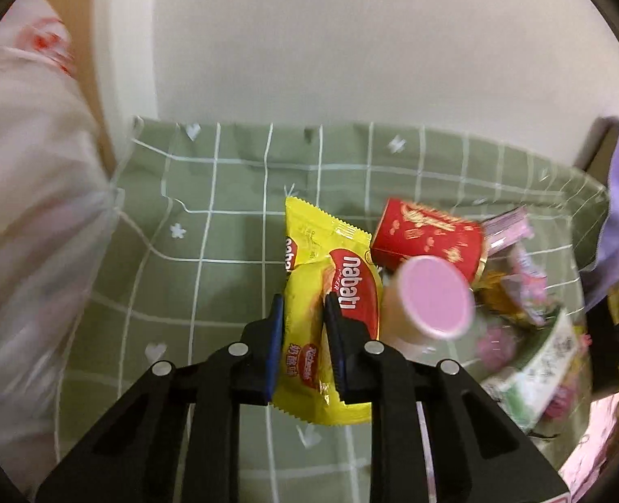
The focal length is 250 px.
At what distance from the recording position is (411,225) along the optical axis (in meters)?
0.161

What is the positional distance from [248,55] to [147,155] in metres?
0.108

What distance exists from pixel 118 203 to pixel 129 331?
0.081 metres

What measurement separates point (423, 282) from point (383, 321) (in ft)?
0.095

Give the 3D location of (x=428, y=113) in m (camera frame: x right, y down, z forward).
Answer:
(0.109, -0.124, 0.184)

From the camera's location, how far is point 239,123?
18.7 centimetres

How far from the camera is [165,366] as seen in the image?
63 mm

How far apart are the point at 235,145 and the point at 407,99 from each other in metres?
0.154

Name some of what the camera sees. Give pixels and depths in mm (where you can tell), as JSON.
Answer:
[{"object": "yellow wafer packet", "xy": [304, 301], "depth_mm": 113}, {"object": "pink-lidded bottle", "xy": [433, 298], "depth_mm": 113}, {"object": "red paper cup", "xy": [427, 237], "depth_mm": 157}, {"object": "white plastic bag", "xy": [33, 211]}, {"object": "green checked cloth", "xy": [208, 235], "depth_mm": 185}]

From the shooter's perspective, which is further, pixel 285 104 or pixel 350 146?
pixel 350 146

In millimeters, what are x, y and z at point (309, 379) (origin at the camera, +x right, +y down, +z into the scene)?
(0, 51, 90)

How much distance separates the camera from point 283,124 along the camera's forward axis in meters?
0.192

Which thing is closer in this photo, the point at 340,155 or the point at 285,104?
the point at 285,104

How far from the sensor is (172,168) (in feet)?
0.597

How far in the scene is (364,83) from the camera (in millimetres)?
167

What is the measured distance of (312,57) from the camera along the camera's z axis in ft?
0.488

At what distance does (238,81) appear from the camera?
15.9 centimetres

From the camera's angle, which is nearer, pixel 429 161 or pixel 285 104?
pixel 285 104
